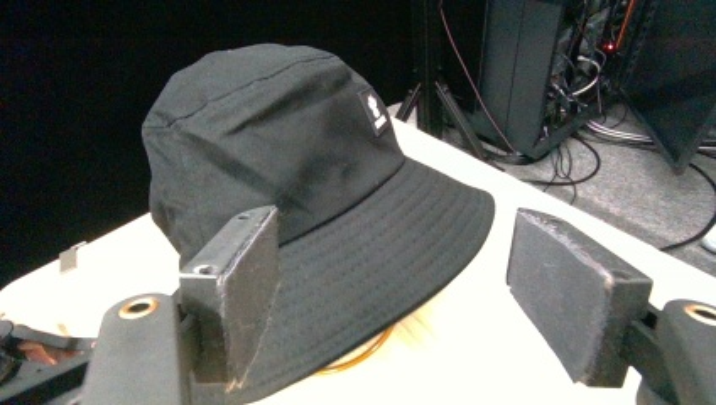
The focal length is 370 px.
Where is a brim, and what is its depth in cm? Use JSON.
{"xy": [372, 264], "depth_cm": 18.4}
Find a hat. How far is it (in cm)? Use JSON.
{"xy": [267, 130], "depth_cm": 18.7}
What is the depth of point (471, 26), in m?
1.28
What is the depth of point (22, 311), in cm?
43.9
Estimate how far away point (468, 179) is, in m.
0.48
